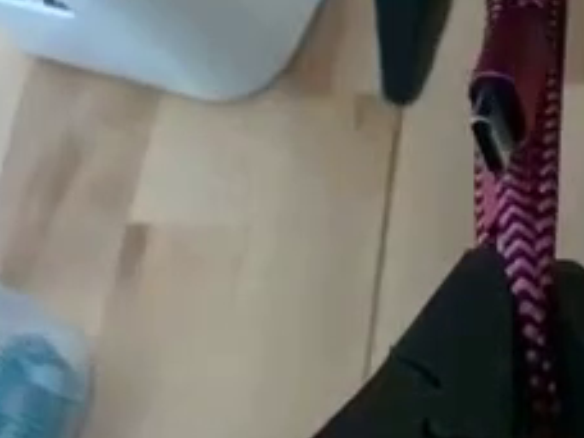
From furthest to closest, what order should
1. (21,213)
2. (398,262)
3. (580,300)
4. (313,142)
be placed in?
(21,213) → (313,142) → (398,262) → (580,300)

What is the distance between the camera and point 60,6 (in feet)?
0.84

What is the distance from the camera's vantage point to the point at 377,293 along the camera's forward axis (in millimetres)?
239

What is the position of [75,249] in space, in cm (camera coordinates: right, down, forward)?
(-6.7, 0.9, 28.7)

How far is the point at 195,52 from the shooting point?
0.842ft

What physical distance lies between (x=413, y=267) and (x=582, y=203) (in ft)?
0.17

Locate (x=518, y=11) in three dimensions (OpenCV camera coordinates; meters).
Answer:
(0.031, -0.028, 0.109)

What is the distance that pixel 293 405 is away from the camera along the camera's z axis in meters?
0.24

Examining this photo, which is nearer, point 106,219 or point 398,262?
point 398,262

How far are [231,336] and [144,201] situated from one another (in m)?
0.06

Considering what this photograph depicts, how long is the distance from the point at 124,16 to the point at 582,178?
0.14m

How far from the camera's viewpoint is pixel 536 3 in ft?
0.36

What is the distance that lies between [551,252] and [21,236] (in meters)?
0.23

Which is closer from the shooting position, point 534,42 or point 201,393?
point 534,42

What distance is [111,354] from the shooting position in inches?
10.47

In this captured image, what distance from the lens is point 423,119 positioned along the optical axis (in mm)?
255

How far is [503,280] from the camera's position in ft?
0.31

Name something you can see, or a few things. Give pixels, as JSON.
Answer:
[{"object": "cable", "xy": [513, 234]}]
